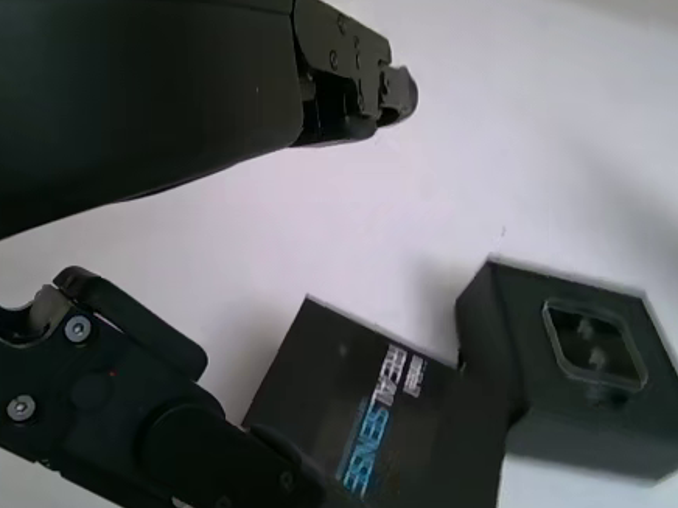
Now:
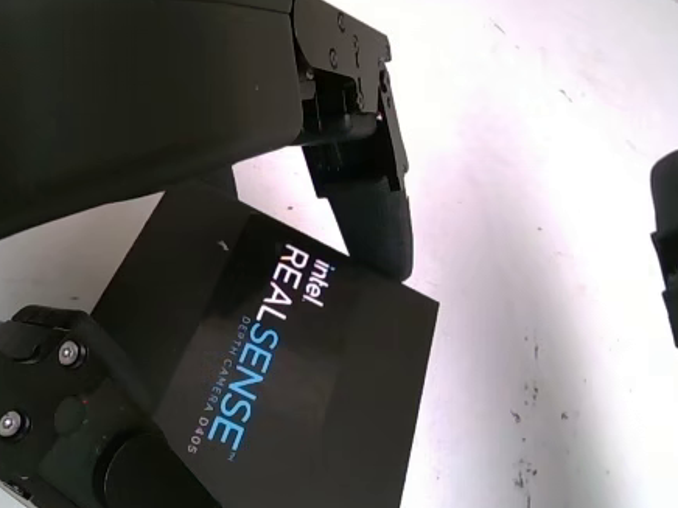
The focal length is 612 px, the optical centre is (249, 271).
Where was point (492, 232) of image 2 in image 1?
[651, 196]
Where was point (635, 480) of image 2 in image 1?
out of view
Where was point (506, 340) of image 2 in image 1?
out of view
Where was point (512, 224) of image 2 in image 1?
[661, 186]
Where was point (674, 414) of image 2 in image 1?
out of view
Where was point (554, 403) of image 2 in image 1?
out of view
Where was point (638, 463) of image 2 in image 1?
out of view
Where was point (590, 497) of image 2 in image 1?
out of view
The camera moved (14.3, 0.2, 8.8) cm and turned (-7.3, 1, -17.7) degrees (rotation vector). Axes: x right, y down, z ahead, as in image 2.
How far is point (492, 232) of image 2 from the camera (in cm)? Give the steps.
Match in image 1: (651, 196)
Lens distortion: small
With the camera's turn undone = (651, 196) rotated by (7.3, -1, 17.7) degrees = (656, 243)
Shift in x = 656 - 492 = 164 px
Pixels from centre = 656 - 249 = 407 px
Depth = (focal length × move right - pixels from centre × move ahead) / shift = (612 × 14.3 - 407 × 8.8) / 164 = (8751.6 - 3581.6) / 164 = 5170 / 164 = 31.5 cm
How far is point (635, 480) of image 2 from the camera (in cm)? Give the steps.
Match in image 1: out of view, so can't triangulate
Estimated depth ≈ 27.1 cm
